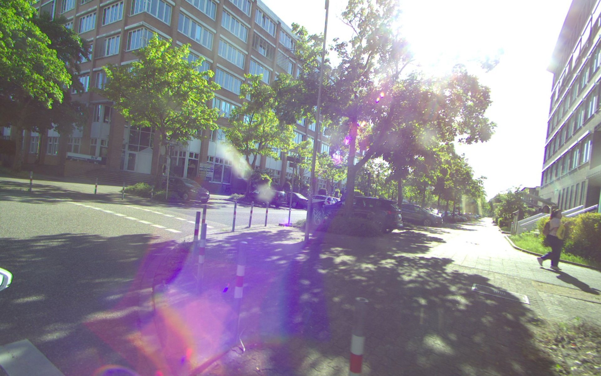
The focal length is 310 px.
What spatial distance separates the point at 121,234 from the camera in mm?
7246

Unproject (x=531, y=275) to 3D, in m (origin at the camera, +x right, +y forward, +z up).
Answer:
(5.34, 7.18, -1.77)

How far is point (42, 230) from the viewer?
6557 millimetres

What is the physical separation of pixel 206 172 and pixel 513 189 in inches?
1331

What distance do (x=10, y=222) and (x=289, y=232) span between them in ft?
24.1

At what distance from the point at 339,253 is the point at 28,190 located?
14.7 metres

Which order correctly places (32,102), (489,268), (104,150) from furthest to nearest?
(104,150) → (32,102) → (489,268)

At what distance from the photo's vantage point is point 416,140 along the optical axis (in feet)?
47.7

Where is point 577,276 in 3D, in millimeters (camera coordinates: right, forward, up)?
(6788, 7591, -1885)

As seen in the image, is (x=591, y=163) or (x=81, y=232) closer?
(x=81, y=232)

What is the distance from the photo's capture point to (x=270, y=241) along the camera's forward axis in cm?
852

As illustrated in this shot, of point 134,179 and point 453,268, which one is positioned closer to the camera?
point 453,268

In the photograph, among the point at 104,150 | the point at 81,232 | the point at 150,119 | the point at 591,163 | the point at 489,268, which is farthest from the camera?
the point at 104,150

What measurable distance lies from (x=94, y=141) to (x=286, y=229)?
31.1 m

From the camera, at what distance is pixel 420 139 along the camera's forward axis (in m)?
11.8

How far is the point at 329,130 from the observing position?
11.9 meters

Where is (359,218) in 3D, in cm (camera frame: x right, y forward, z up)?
(223, 1202, -83)

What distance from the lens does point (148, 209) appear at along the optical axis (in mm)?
12719

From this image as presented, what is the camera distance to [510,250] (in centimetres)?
1165

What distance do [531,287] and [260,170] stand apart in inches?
1615

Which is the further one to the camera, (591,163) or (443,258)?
(591,163)

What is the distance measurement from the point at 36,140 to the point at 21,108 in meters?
18.4

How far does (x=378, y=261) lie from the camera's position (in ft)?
23.2
